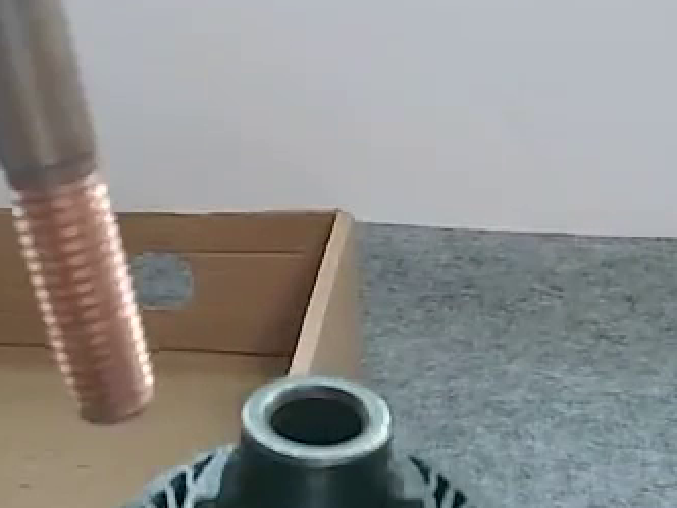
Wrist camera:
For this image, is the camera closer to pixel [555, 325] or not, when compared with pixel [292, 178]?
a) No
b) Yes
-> b
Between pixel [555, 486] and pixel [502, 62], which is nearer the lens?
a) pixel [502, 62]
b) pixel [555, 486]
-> b
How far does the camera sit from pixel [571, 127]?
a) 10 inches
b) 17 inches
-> b
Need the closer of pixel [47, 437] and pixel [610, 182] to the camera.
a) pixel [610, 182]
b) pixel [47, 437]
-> b
